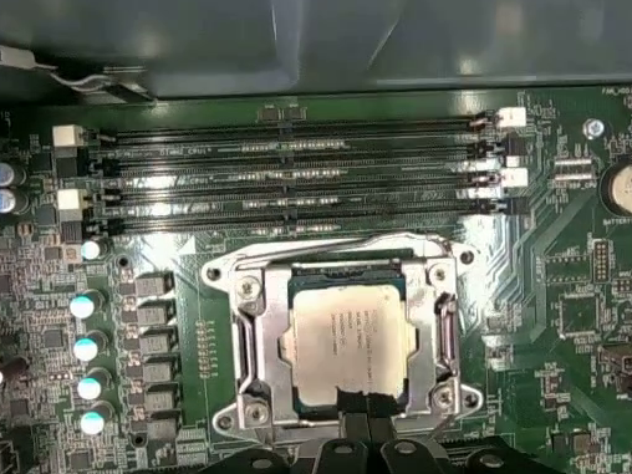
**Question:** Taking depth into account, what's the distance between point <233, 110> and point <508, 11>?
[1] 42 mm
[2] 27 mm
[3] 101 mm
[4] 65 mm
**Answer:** 3

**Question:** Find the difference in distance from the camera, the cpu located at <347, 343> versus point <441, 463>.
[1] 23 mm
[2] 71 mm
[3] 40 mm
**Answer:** 2

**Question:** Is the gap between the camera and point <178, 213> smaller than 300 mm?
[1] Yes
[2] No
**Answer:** 1

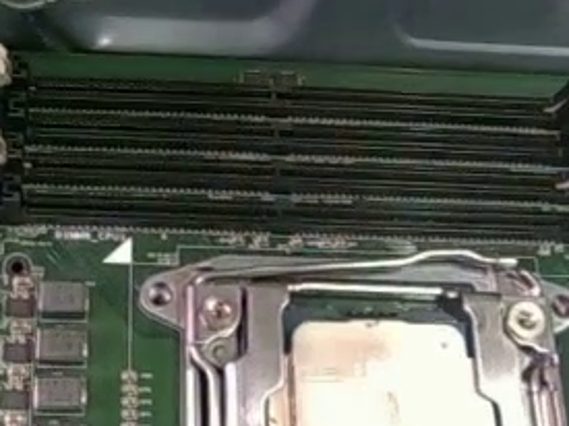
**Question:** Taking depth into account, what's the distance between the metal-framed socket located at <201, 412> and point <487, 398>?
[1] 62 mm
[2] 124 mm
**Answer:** 1

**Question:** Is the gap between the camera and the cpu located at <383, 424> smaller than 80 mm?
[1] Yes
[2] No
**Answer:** 2

